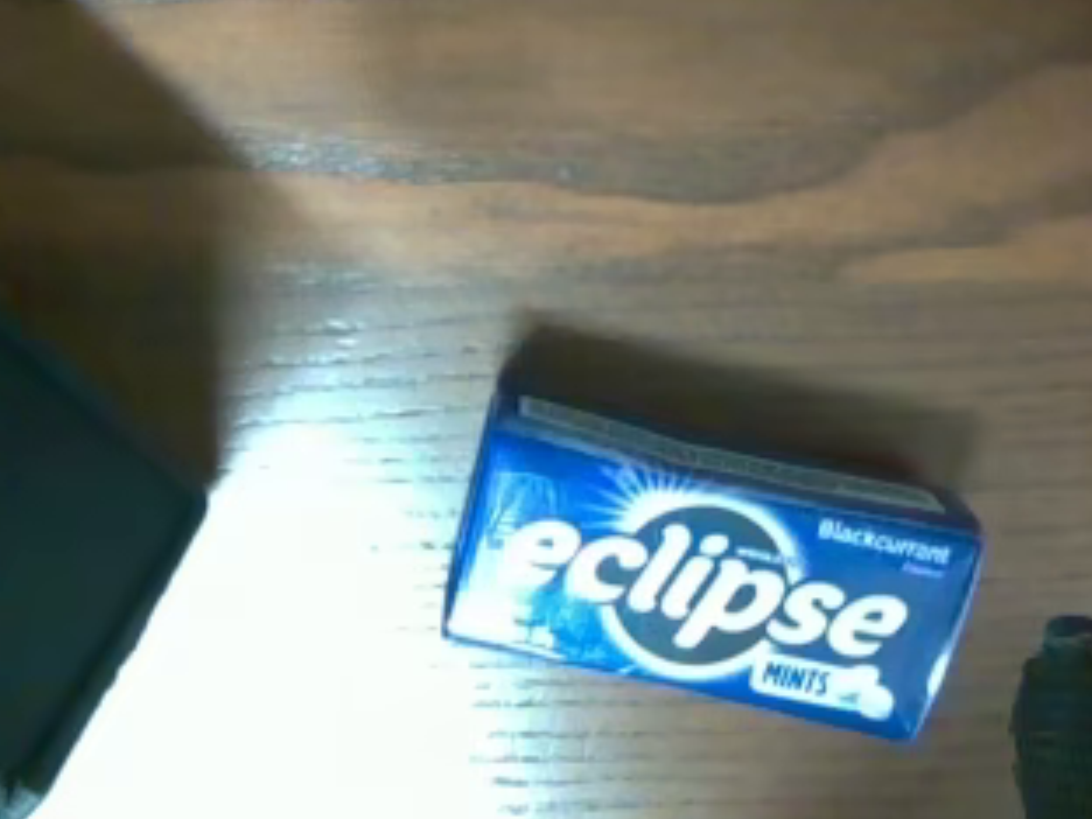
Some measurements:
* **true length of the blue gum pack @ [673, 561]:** 3 inches.
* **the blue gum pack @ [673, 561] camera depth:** 7 inches.
